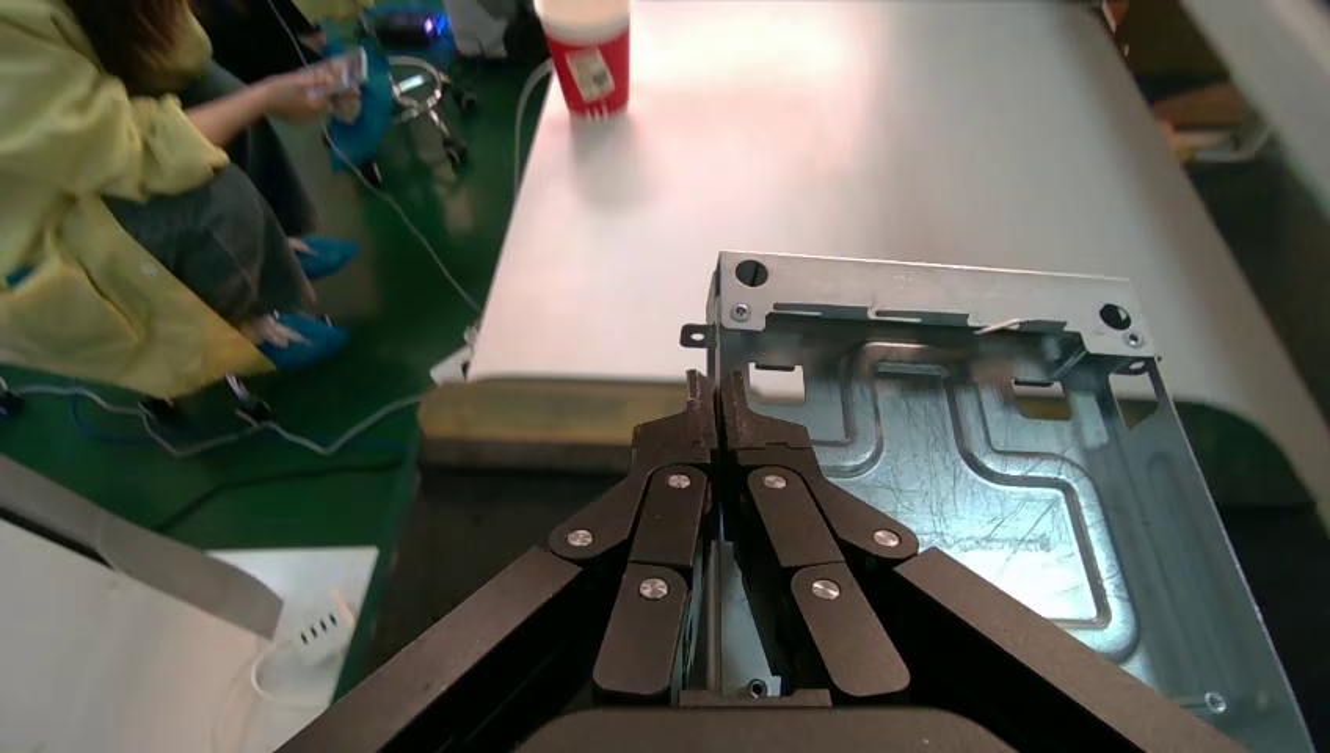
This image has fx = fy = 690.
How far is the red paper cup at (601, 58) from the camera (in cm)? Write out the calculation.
Real size ≈ 6.8 cm
Edge pixels: (552, 58), (628, 58)
Apparent size = 628 - 552 = 76 px
Distance = focal length × real size / apparent size = 690 × 6.8 / 76 = 61.7 cm
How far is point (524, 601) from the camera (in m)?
0.09
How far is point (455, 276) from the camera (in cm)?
164.5
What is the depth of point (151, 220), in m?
0.98
